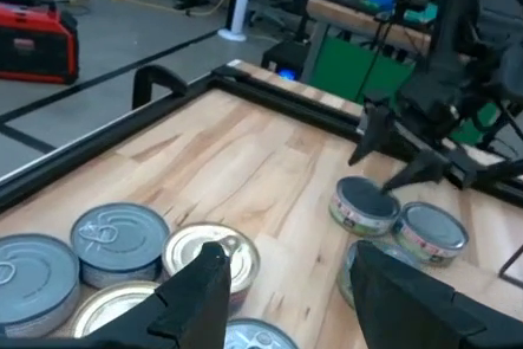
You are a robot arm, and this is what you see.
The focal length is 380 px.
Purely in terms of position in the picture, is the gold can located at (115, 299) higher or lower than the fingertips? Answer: Lower.
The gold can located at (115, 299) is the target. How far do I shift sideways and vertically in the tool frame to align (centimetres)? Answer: Left by 11.4 centimetres; down by 11.4 centimetres.
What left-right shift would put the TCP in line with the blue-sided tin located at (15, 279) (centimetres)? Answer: Left by 19.2 centimetres.
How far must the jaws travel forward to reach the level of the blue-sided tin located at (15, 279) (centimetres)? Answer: 15.3 centimetres.
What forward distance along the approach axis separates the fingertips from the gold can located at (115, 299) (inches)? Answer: 5.7 inches.
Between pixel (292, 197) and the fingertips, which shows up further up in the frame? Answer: Pixel (292, 197).
